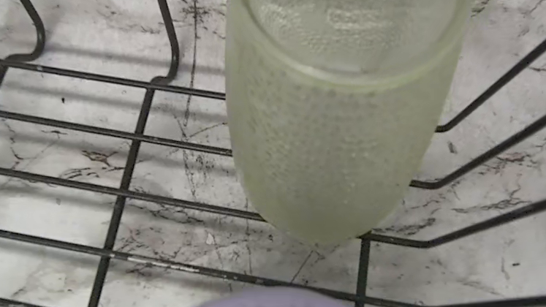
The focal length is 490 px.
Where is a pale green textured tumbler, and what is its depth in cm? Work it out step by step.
Position in the image: (383, 43)
Edge pixels: (226, 39), (452, 73)
Size in pixels = sqrt((452 - 226)^2 + (73 - 39)^2) = 229 px
Real size ≈ 5.5 cm
Depth = focal length * real size / size in pixels = 490 * 5.5 / 229 = 11.8 cm
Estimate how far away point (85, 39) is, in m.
0.271
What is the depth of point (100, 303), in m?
0.225
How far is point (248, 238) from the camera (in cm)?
23.4
